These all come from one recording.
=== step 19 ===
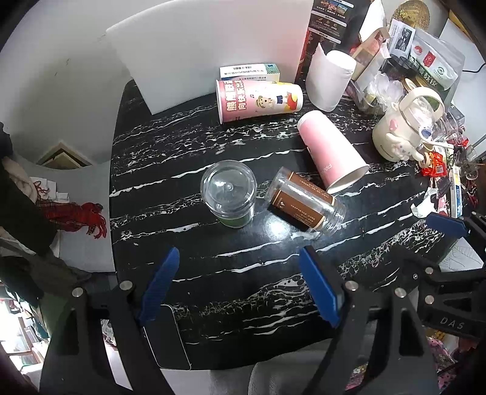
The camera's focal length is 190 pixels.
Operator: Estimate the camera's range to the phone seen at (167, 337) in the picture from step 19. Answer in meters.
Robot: 0.252
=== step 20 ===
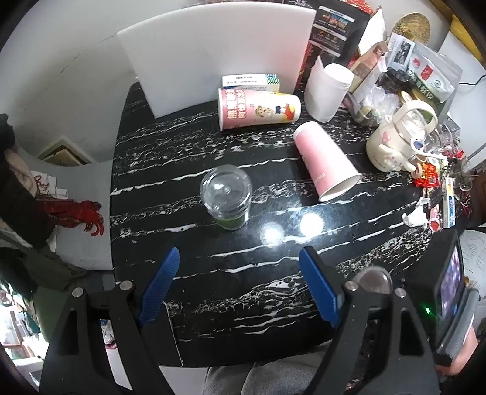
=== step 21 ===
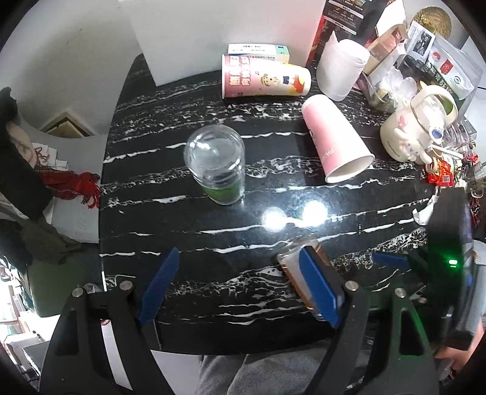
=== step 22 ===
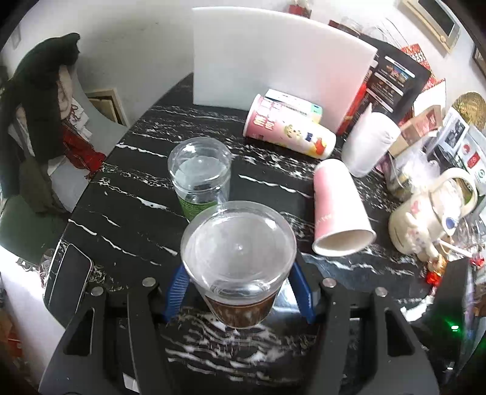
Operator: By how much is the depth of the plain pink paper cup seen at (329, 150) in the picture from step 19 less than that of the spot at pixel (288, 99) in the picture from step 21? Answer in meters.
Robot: 0.076
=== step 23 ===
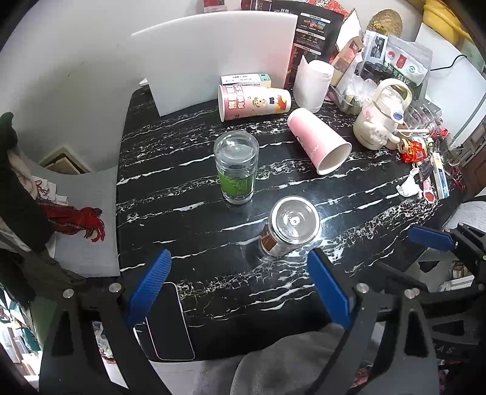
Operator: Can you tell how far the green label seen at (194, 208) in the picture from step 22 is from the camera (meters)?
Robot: 0.192
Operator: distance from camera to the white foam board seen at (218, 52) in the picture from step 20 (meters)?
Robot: 0.296
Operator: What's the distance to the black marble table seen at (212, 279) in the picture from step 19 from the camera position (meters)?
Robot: 0.292
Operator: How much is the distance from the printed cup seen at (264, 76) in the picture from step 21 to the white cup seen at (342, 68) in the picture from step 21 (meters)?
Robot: 0.164
